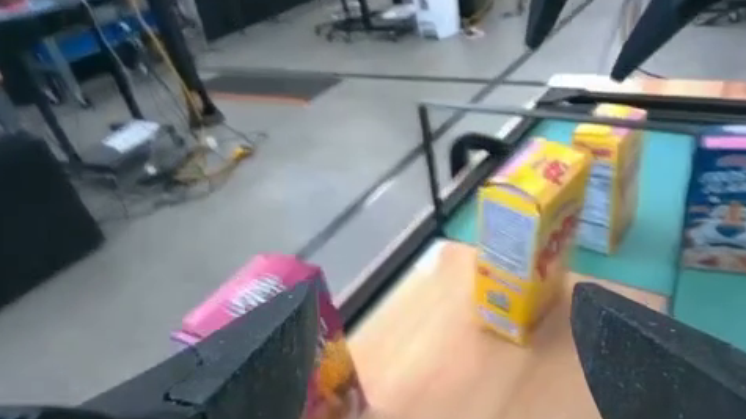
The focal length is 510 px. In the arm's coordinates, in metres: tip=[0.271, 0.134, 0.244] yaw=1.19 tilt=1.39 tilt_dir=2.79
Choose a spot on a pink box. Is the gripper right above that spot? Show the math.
Pink box: at (259, 283)
Where the gripper would land: below the image
Offset right in the image ~ -0.097 m
Offset up in the image ~ 0.124 m
Image right, in the arm's axes = (cos(yaw), sin(yaw)) = (cos(1.19), sin(1.19)) = (0.372, 0.928)
Image up, in the arm's axes = (-sin(yaw), cos(yaw)) = (-0.928, 0.372)
Move = offset right * image right + offset up * image up = -0.097 * (0.372, 0.928) + 0.124 * (-0.928, 0.372) = (-0.151, -0.044) m
Goal = tip + move = (0.271, 0.134) + (-0.151, -0.044) = (0.120, 0.090) m
Distance to move = sqrt((-0.151)**2 + (-0.044)**2) = 0.157 m
Lined up (within 0.02 m)? 0.157 >= 0.02, so no
